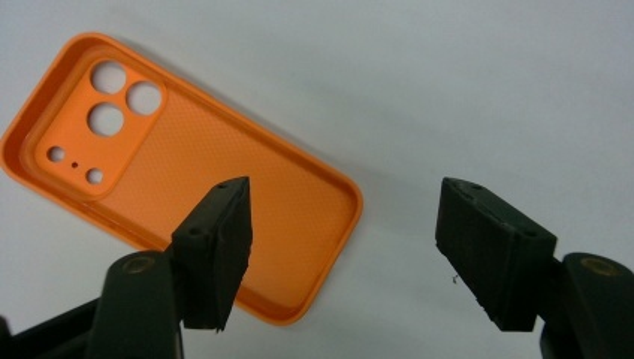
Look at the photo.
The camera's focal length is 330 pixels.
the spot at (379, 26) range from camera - 16.7 centimeters
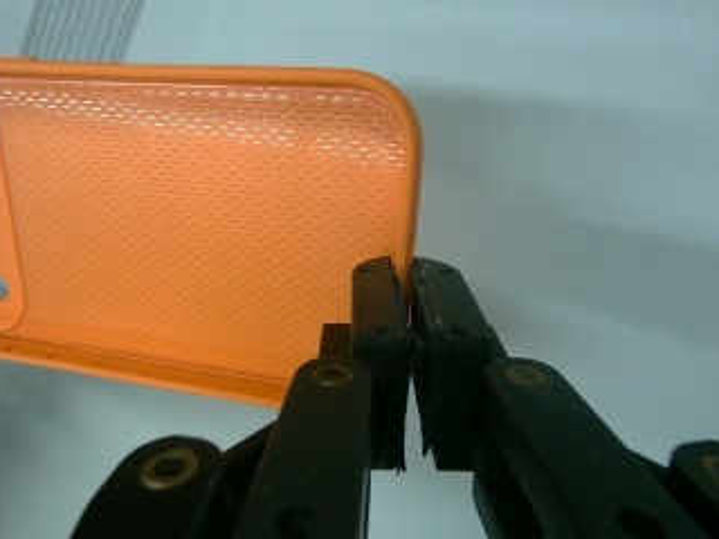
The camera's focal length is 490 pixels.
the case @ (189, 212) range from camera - 11.7 centimeters
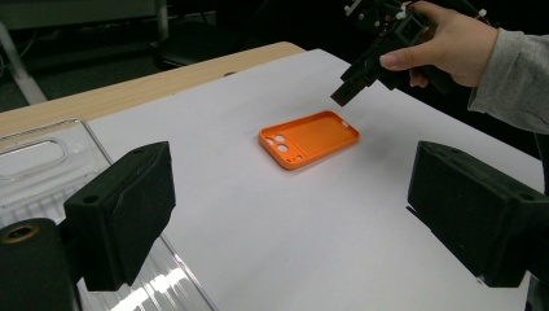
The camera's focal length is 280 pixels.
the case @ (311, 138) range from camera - 41.5 centimeters
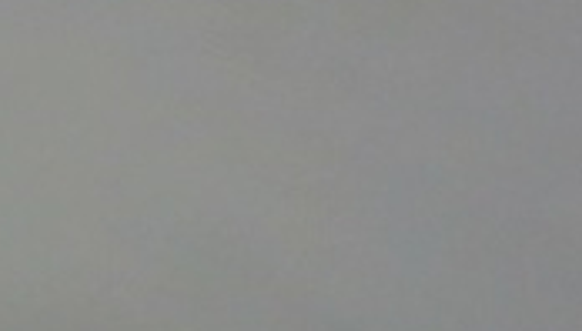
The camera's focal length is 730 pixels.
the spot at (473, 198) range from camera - 22.1 centimeters
